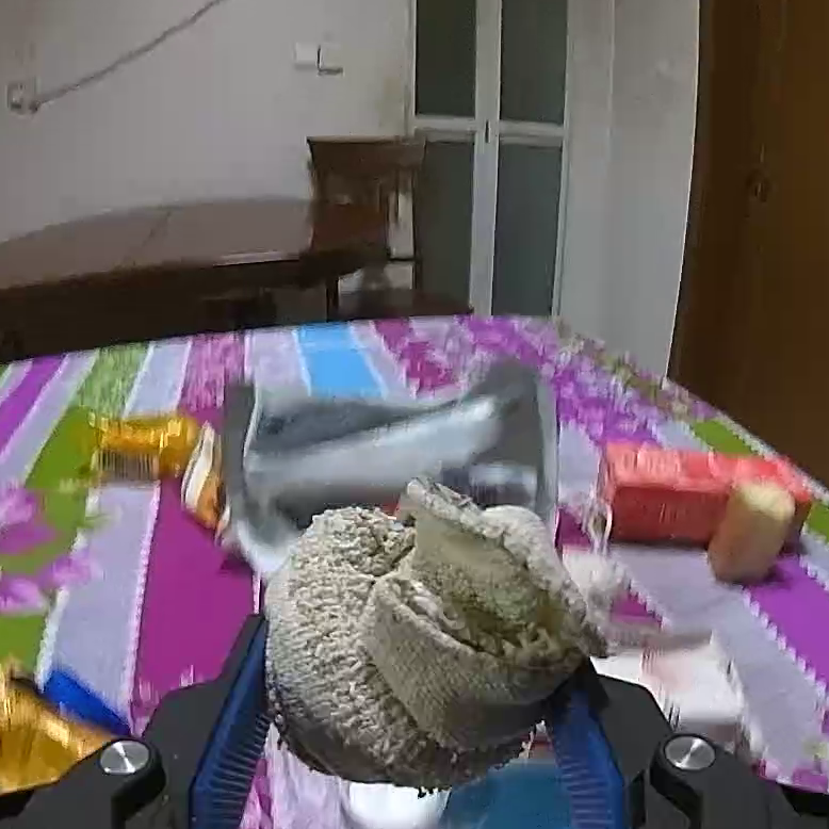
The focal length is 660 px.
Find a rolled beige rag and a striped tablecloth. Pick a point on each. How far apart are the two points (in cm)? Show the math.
Rolled beige rag: at (428, 639), depth ≈ 8.4 cm
Striped tablecloth: at (189, 623), depth ≈ 29.3 cm
Difference in the image plane ≈ 11.6 cm
Depth difference = 29.3 - 8.4 = 20.9 cm
Distance = √(difference in the image plane² + depth difference²) = √(11.6² + 20.9²) = 23.9 cm
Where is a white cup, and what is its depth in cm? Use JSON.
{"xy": [391, 810], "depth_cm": 20.8}
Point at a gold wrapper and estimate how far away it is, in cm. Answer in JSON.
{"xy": [23, 735], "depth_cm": 18.5}
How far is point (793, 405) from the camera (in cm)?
183.2
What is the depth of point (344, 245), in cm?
118.7
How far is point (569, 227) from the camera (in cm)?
239.3
